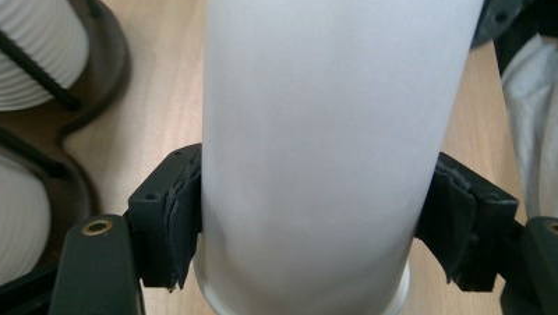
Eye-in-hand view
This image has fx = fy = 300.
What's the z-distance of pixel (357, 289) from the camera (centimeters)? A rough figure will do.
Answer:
8 cm
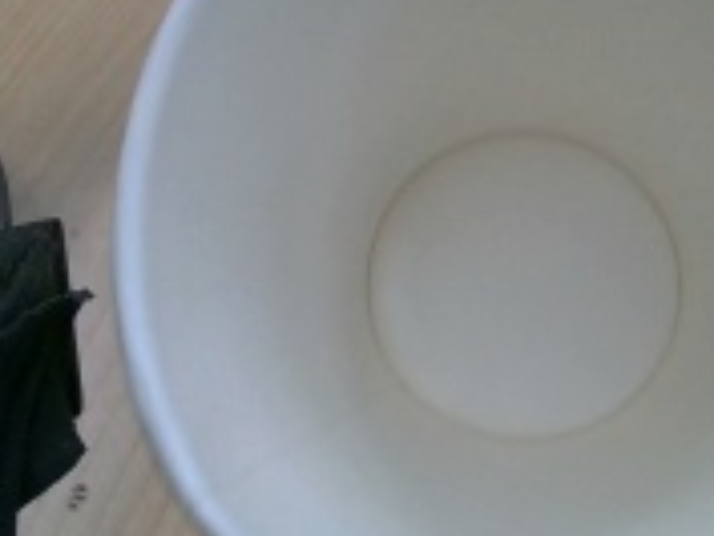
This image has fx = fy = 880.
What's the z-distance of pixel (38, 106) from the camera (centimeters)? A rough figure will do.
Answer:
28 cm
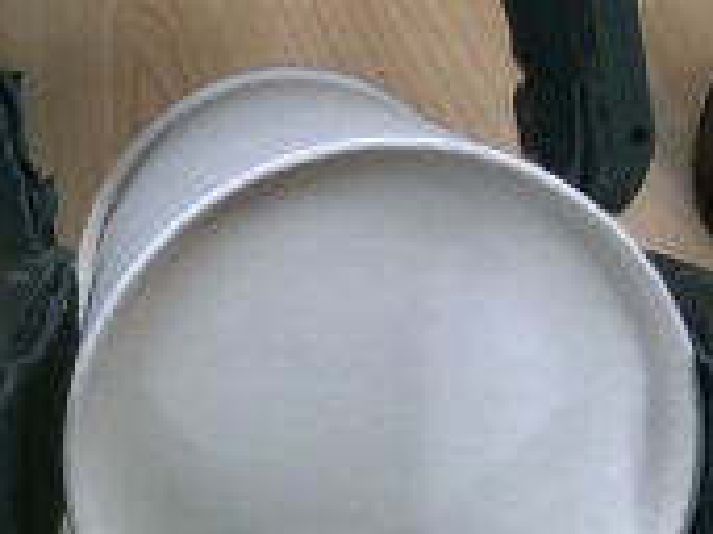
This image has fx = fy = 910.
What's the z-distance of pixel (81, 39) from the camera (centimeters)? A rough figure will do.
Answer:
32 cm
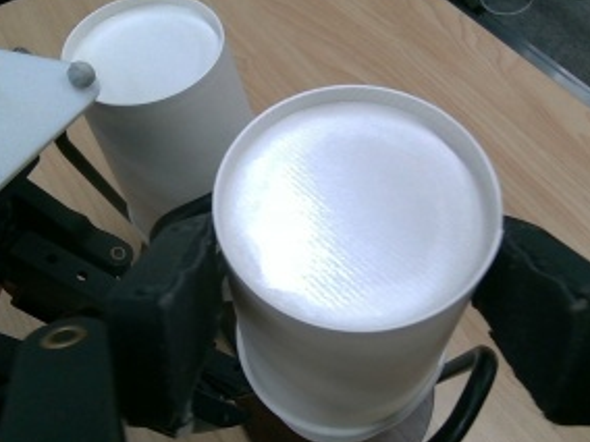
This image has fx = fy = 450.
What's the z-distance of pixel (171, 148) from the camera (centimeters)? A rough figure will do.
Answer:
16 cm
